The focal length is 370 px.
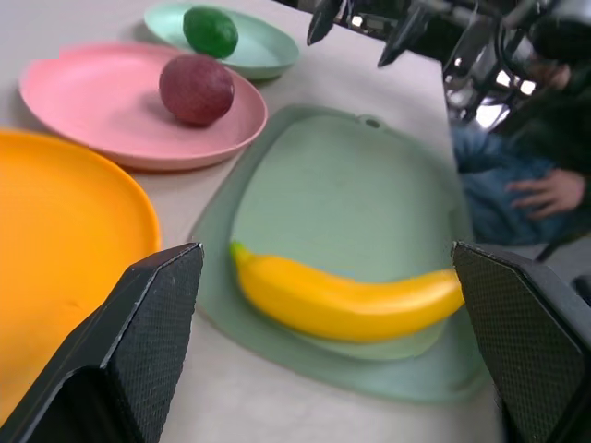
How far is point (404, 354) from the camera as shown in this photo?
8.32 inches

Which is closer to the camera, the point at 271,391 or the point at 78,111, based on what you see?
the point at 271,391

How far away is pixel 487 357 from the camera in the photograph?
8.4cm

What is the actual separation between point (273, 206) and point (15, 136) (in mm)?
174

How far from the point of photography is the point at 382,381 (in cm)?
19.9

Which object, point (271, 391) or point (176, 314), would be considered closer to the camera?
point (176, 314)

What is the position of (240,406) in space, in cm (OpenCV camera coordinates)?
(-2.7, 8.8, 17.5)

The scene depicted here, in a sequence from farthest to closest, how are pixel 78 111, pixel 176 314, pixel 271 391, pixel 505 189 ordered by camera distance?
pixel 505 189 → pixel 78 111 → pixel 271 391 → pixel 176 314

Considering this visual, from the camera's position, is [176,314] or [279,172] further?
[279,172]

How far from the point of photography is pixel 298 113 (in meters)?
0.39

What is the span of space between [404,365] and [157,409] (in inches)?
6.78

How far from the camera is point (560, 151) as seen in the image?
0.87 meters

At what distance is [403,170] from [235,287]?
0.23 m

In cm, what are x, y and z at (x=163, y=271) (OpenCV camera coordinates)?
(-2.7, 1.0, 7.5)

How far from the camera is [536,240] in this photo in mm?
894

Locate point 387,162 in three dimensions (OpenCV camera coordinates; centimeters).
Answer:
(9.2, -6.2, 36.8)

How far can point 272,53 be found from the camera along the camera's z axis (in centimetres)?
49.5

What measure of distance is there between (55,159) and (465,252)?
0.25 meters

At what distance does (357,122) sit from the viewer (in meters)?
0.41

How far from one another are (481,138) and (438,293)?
0.92m

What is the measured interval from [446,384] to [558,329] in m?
0.17

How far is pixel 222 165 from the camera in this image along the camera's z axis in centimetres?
29.9

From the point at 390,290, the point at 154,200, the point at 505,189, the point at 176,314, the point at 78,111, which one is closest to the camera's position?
the point at 176,314
